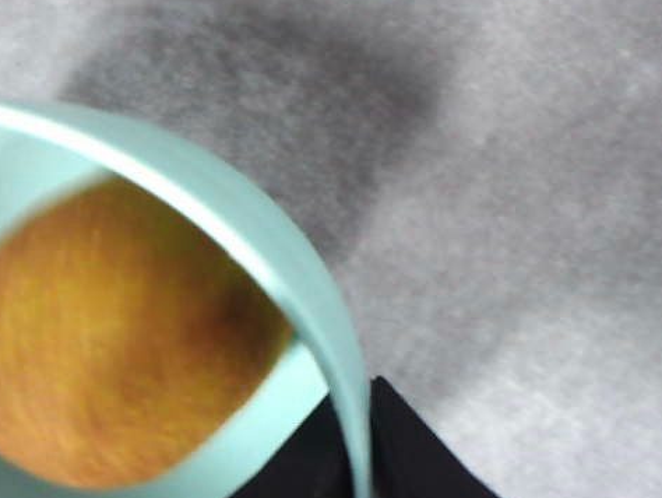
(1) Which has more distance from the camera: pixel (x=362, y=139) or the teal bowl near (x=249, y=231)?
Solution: pixel (x=362, y=139)
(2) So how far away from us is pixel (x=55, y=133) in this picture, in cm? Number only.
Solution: 8.0
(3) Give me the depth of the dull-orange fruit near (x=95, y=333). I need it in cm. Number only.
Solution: 10.7
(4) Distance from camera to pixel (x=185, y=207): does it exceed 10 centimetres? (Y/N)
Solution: N
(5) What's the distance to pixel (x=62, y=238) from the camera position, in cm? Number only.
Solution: 11.3
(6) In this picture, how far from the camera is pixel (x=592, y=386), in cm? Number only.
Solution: 14.1
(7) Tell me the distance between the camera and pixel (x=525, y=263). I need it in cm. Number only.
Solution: 13.6
